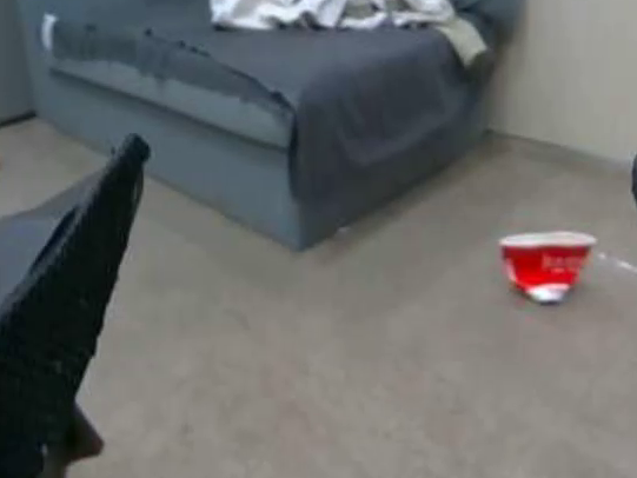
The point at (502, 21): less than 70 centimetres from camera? No.
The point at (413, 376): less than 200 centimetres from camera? Yes.
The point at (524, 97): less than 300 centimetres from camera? Yes.
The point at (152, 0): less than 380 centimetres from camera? Yes.
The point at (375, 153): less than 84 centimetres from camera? No.
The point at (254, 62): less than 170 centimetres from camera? Yes.
